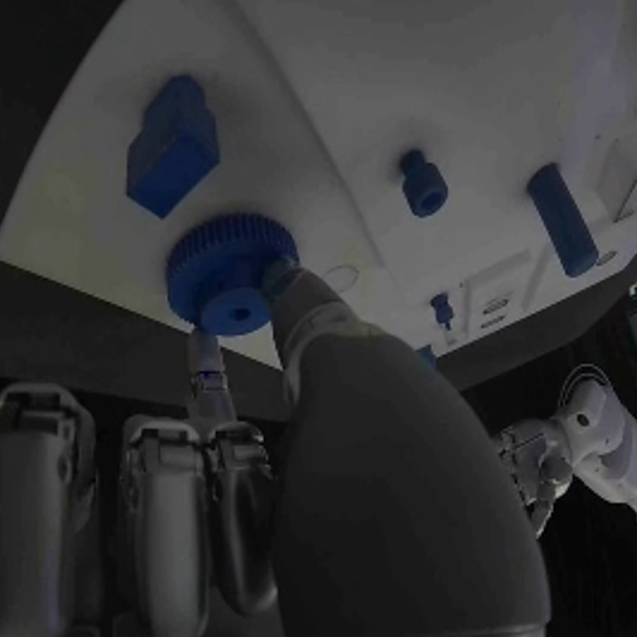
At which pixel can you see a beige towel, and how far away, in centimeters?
Not in frame.
blue block visible? True or false?
True.
